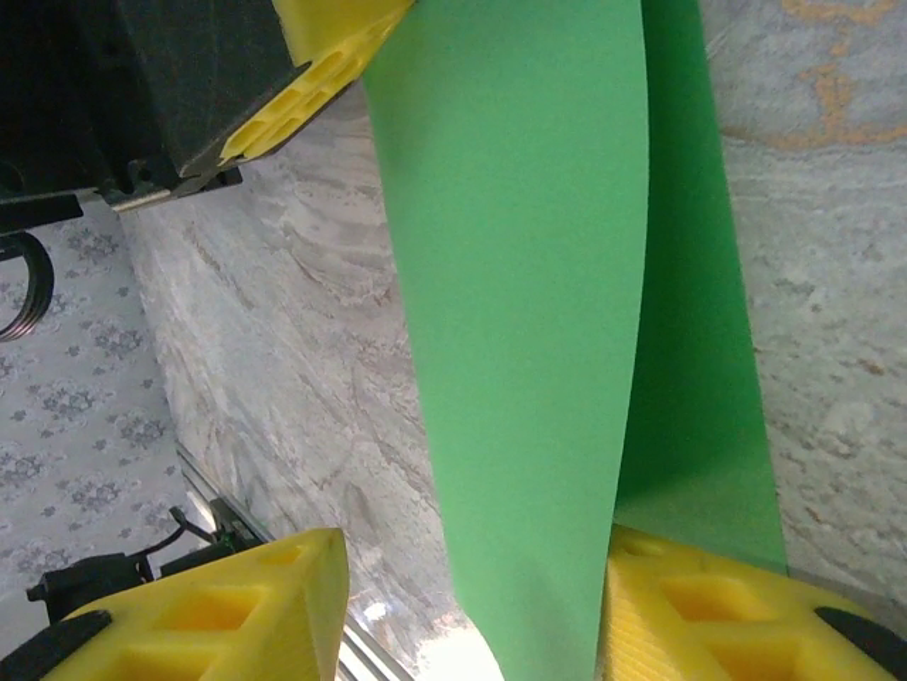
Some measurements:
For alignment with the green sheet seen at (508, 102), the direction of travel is right.
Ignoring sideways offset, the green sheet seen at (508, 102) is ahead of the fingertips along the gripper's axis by 6 cm.
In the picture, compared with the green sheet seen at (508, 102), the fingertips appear lower.
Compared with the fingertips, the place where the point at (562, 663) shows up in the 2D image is lower.
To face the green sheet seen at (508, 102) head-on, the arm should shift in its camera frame up.
